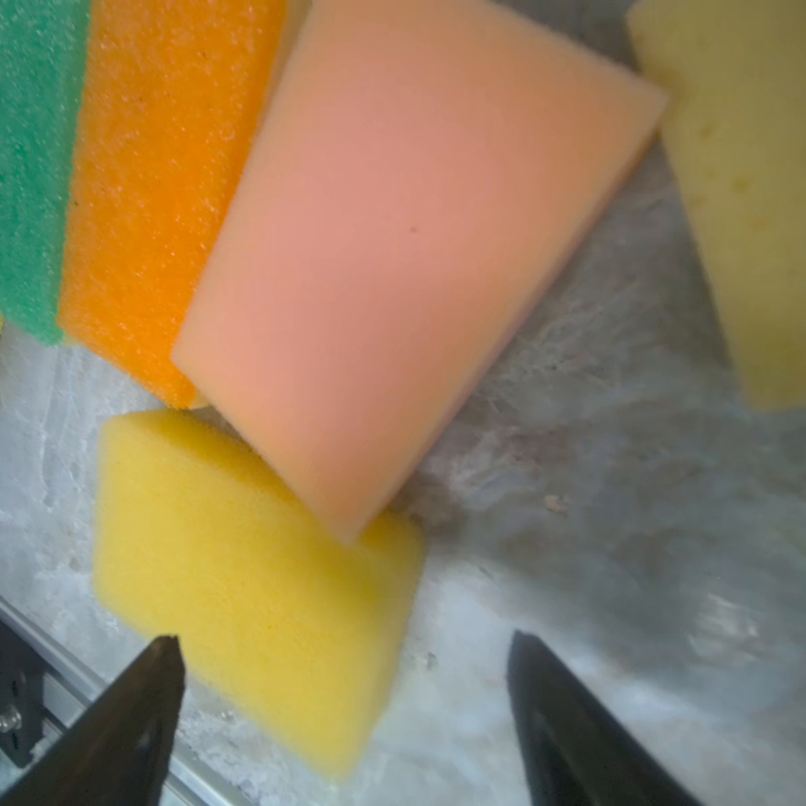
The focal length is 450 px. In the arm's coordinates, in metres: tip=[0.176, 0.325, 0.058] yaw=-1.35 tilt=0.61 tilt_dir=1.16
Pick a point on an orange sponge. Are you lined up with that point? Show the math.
Orange sponge: pixel (183, 60)
Going straight down, the gripper lands at: (379, 611)
Gap right in the picture ~ -0.060 m
Gap up in the picture ~ 0.134 m
Picture right, in the arm's axes = (cos(yaw), sin(yaw)) = (cos(-1.35), sin(-1.35)) = (0.219, -0.976)
Picture up, in the arm's axes = (-sin(yaw), cos(yaw)) = (0.976, 0.219)
Move = gap right * picture right + gap up * picture up = -0.060 * (0.219, -0.976) + 0.134 * (0.976, 0.219) = (0.118, 0.088) m
Goal = tip + move = (0.176, 0.325) + (0.118, 0.088) = (0.294, 0.413) m
Length of the move = sqrt(0.118**2 + 0.088**2) = 0.147 m
Lined up (within 0.02 m)? 0.147 >= 0.02, so no
